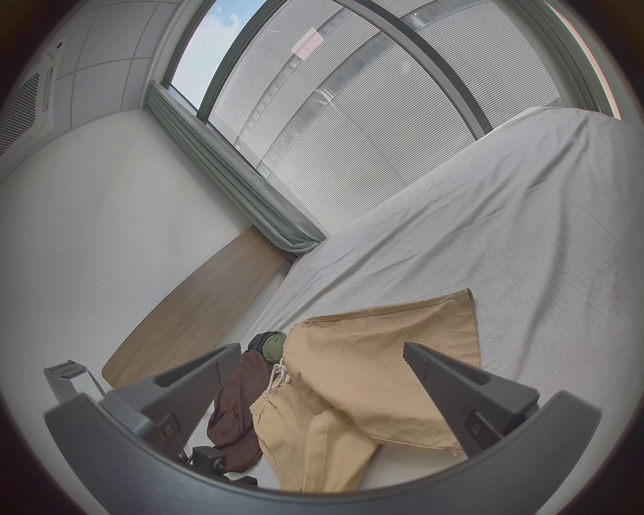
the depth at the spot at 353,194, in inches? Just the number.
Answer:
46
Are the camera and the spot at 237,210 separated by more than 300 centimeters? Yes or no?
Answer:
no
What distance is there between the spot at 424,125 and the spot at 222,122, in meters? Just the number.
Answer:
1.57
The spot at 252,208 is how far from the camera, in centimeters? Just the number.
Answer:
126
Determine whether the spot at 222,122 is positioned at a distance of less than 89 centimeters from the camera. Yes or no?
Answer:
no
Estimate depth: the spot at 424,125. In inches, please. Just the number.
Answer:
31
